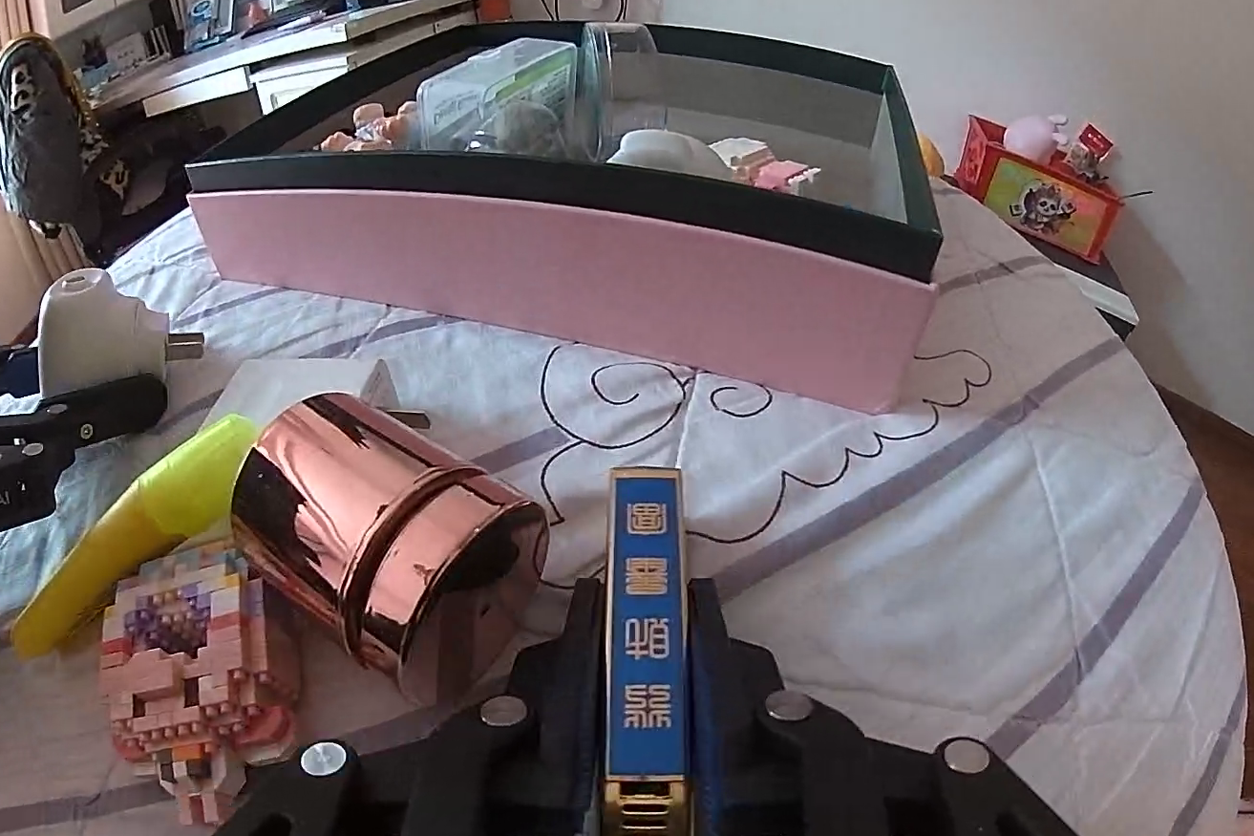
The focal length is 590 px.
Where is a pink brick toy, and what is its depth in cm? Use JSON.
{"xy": [197, 675], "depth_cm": 8.4}
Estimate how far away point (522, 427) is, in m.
0.15
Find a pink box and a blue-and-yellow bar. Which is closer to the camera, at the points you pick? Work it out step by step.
Pink box: pixel (733, 305), depth: about 15.1 cm
Blue-and-yellow bar: pixel (648, 787), depth: about 8.0 cm
Comparison: 8.0 < 15.1
Answer: blue-and-yellow bar
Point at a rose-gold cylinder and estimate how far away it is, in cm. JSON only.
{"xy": [403, 550], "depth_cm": 8.8}
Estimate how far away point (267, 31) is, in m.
0.98
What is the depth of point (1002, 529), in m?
0.13
